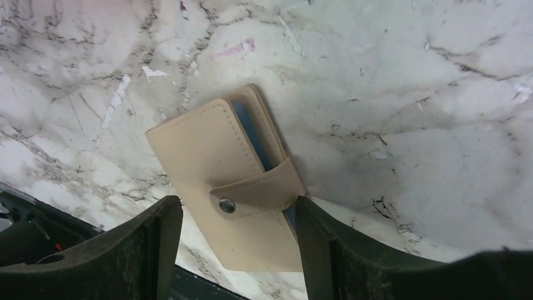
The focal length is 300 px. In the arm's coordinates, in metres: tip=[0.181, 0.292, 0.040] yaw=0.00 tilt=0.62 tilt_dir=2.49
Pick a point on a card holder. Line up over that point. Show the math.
Card holder: at (236, 196)
Where the gripper would land: (241, 198)
Error right in the picture ≈ -0.003 m
Error up in the picture ≈ 0.000 m
Picture right, in the arm's axes = (cos(yaw), sin(yaw)) = (cos(0.00), sin(0.00)) = (1.000, 0.000)
Picture up, in the arm's axes = (-sin(yaw), cos(yaw)) = (0.000, 1.000)
Move = error right · picture right + error up · picture up = -0.003 · (1.000, 0.000) + 0.000 · (0.000, 1.000) = (-0.003, 0.000) m
New position = tip + move = (0.181, 0.292) + (-0.003, 0.000) = (0.178, 0.292) m
Distance to move = √((-0.003)² + 0.000²) = 0.003 m
Lined up to begin with (within 0.02 m)? 0.003 < 0.02, so yes
